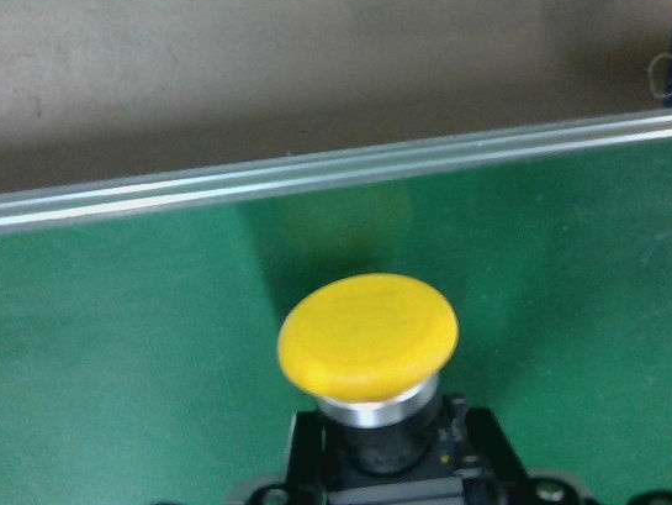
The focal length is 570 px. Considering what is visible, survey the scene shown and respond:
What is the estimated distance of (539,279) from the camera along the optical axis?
150 mm

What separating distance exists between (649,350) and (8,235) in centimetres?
17.0

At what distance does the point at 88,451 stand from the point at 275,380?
5.6cm

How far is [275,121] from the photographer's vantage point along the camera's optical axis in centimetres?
19.7

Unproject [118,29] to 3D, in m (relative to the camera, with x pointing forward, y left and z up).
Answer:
(0.182, 0.069, 0.071)

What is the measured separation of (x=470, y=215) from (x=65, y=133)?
138 mm

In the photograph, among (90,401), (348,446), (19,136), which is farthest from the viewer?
(19,136)

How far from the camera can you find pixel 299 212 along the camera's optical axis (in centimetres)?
13.9

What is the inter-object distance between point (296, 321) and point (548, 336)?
0.07 meters

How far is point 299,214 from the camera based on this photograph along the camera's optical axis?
5.48 inches

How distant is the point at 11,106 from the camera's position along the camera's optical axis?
19.0cm

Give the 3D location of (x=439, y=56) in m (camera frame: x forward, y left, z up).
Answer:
(0.191, -0.035, 0.066)

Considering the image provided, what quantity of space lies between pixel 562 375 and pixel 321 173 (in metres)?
0.09

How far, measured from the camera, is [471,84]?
0.20 meters

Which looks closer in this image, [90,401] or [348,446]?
[348,446]

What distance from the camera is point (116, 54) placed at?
185 mm

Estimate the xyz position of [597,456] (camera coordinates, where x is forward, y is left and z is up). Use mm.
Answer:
(174, -80, -62)

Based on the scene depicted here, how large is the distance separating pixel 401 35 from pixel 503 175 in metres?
0.07

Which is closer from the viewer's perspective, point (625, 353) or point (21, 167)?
point (625, 353)

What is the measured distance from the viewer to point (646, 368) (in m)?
0.16

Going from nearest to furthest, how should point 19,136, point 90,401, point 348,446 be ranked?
point 348,446 → point 90,401 → point 19,136

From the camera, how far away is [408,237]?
14.3 cm

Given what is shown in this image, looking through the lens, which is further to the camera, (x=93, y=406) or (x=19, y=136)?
(x=19, y=136)
